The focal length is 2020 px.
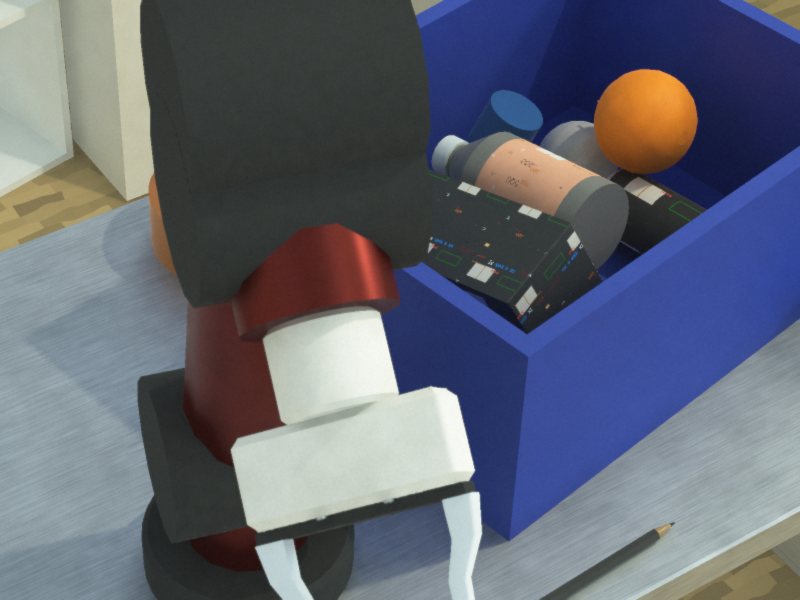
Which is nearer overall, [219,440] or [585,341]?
[219,440]

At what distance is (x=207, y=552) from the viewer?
1265mm

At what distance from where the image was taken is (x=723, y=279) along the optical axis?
1370 mm

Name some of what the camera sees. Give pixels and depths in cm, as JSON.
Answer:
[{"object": "bottle", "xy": [540, 185], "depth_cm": 139.4}]

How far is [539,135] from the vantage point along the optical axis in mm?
1654

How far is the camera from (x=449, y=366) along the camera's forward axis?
1.290m

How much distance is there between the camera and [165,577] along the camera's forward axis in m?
1.263

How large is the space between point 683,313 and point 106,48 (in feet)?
5.318

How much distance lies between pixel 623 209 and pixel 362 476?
529 mm

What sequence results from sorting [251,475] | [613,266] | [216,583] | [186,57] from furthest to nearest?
[613,266] → [216,583] → [251,475] → [186,57]

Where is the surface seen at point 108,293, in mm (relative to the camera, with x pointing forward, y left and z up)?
(1502, 216, 5)

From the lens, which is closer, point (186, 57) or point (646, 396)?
point (186, 57)

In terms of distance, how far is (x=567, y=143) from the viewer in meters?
1.553

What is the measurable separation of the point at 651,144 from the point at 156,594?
49.8 cm

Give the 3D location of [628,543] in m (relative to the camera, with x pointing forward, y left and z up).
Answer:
(1.339, -0.151, -0.161)

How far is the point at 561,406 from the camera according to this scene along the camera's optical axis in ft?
4.230

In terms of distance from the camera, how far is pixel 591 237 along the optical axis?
1399 millimetres

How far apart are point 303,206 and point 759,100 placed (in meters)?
0.687
